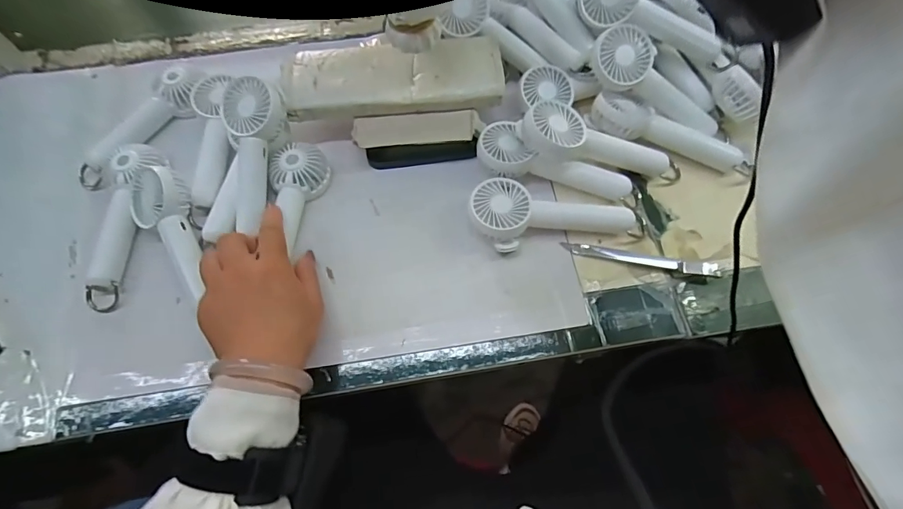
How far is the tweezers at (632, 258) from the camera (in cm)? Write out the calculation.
Opposite edges: (565, 248), (721, 272)
Physical size across the line of sight: about 14.3 cm
Size in the image = sqrt((721 - 565)^2 + (272 - 248)^2) = 158 px
Focal length: about 440 px
Depth = focal length * physical size / size in the image = 440 * 14.3 / 158 = 39.8 cm
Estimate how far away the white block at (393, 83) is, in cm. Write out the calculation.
Opposite edges: (282, 88), (503, 71)
Physical size across the line of sight: about 22.3 cm
Size in the image = sqrt((503 - 282)^2 + (88 - 71)^2) = 222 px
Depth = focal length * physical size / size in the image = 440 * 22.3 / 222 = 44.2 cm
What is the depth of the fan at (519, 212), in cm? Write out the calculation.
Opposite edges: (475, 187), (639, 227)
Physical size across the line of sight: about 15.8 cm
Size in the image = sqrt((639 - 475)^2 + (227 - 187)^2) = 169 px
Depth = focal length * physical size / size in the image = 440 * 15.8 / 169 = 41.1 cm
